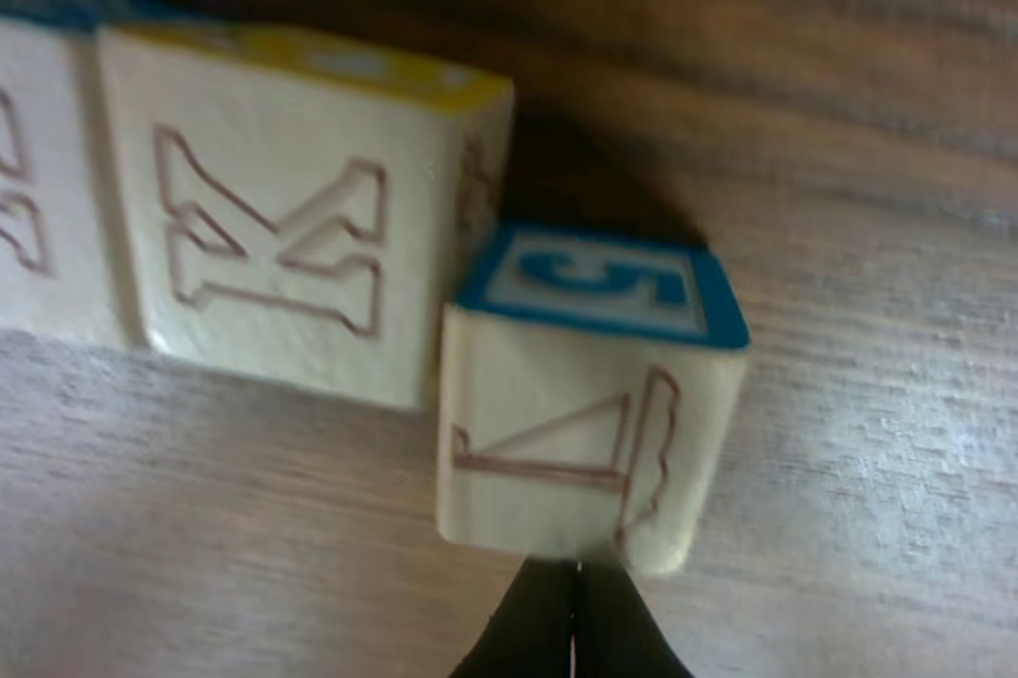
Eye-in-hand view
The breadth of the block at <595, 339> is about 0.03 m.
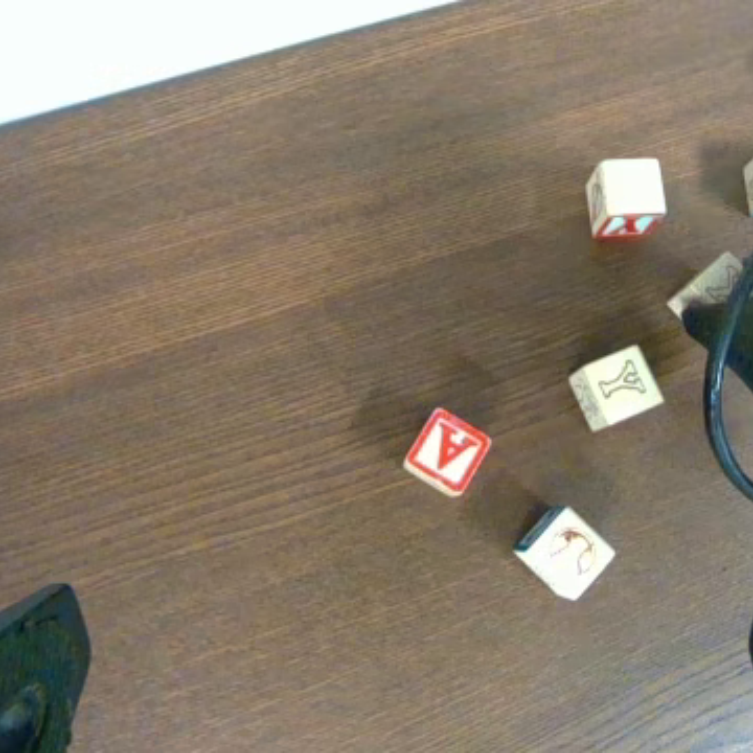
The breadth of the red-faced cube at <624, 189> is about 0.04 m.
